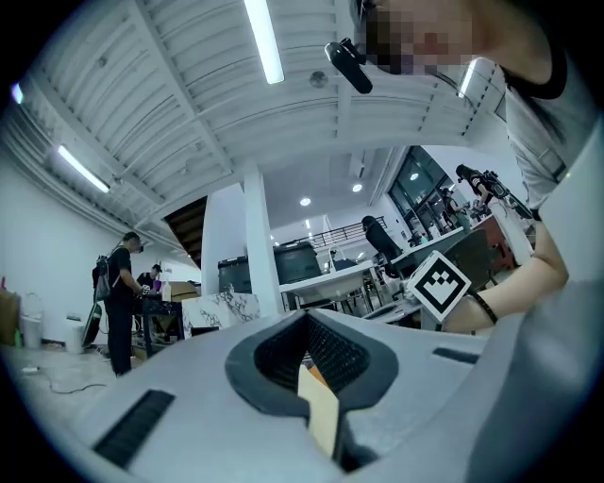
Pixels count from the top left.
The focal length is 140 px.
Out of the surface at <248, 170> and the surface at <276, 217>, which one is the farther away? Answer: the surface at <276, 217>
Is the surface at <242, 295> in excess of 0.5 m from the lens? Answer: yep
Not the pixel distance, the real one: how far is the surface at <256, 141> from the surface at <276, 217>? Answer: about 6.02 m
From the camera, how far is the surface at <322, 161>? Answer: about 5.32 m
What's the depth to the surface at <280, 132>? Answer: about 1.85 m
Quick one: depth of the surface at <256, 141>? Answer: about 1.88 m
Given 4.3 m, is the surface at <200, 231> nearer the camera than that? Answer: yep
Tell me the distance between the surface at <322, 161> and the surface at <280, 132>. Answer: about 3.95 m
